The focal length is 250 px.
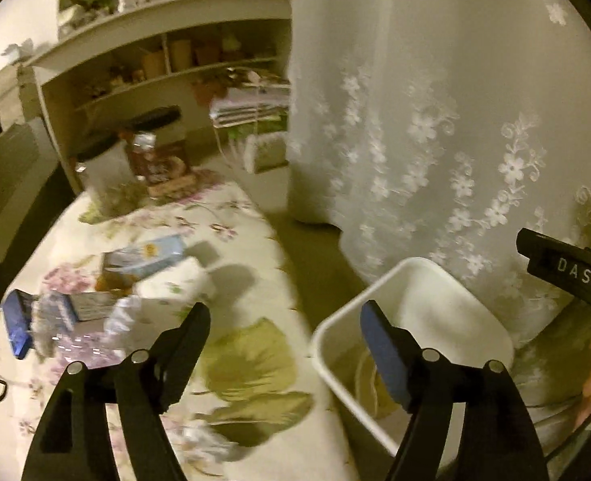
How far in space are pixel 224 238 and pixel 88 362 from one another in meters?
0.256

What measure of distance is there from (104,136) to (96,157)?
0.131 ft

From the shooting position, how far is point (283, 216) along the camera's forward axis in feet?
2.596

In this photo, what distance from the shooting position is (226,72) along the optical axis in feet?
2.626

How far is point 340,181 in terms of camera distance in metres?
0.607

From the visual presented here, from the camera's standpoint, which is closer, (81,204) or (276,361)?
(276,361)

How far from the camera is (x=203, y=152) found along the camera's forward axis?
1113 mm

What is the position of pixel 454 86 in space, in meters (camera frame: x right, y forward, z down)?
(0.191, 0.209, -0.183)

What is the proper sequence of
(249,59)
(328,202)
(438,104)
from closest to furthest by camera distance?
1. (438,104)
2. (328,202)
3. (249,59)

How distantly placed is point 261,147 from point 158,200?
0.595 meters

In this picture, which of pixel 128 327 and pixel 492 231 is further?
pixel 492 231

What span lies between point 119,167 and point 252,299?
0.356 metres

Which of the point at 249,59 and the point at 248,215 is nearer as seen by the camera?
the point at 248,215

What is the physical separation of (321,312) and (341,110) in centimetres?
44.9

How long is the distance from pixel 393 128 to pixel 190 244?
0.333 m

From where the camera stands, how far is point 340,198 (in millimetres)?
642

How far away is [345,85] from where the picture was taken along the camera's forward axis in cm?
43.6

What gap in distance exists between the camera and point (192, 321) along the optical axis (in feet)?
0.293

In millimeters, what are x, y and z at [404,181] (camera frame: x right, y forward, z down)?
(157, 326, -84)

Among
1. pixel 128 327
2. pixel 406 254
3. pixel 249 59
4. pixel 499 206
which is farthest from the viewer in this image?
pixel 249 59

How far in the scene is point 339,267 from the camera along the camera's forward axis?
0.632m

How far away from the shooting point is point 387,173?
1.111 feet

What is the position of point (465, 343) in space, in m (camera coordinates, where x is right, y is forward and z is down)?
(0.253, 0.281, 0.150)
